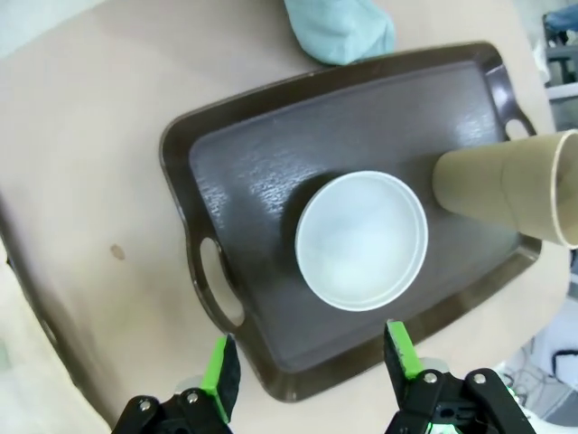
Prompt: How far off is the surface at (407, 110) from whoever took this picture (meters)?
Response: 0.318

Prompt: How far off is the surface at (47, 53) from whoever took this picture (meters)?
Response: 0.210

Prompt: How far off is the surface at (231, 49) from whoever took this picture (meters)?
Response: 0.266

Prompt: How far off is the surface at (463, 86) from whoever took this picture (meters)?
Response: 0.329

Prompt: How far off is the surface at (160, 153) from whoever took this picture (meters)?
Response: 0.260

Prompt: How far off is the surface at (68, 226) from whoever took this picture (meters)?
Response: 0.244

